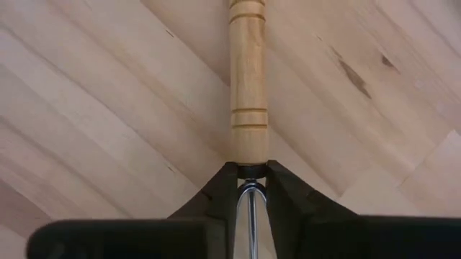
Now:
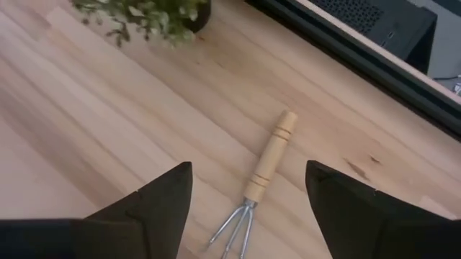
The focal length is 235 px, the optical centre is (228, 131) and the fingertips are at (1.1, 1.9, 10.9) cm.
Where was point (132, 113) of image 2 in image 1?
out of view
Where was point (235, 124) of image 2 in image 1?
out of view
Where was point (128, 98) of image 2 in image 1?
out of view
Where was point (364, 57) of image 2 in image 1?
out of view
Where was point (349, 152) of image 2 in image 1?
[348, 43]
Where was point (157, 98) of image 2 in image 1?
out of view
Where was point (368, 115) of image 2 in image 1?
out of view
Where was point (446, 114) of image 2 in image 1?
out of view
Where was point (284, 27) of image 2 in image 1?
out of view
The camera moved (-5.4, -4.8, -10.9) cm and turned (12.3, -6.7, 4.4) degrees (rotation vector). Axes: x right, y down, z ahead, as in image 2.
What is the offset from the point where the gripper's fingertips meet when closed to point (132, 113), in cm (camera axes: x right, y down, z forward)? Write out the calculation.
In image 1: out of view, so can't triangulate
Estimated depth ~ 25.6 cm
Right of the camera = (x - centre x) * depth / focal length = (132 - 228) * 25.6 / 235 = -10.5 cm
Down from the camera = (y - centre y) * depth / focal length = (113 - 131) * 25.6 / 235 = -2.0 cm
Offset = (right, down, depth) - fingertips = (-10.5, -2.0, 25.6) - (1.1, 1.9, 10.9) = (-11.6, -3.9, 14.7) cm
Between the fingers? no
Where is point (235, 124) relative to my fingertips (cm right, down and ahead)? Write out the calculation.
In image 1: out of view, so can't triangulate
Estimated depth ~ 24.9 cm
Right of the camera = (x - centre x) * depth / focal length = (235 - 228) * 24.9 / 235 = 0.7 cm
Down from the camera = (y - centre y) * depth / focal length = (124 - 131) * 24.9 / 235 = -0.7 cm
Offset = (right, down, depth) - fingertips = (0.7, -0.7, 24.9) - (1.1, 1.9, 10.9) = (-0.4, -2.6, 14.0) cm
Between the fingers? no
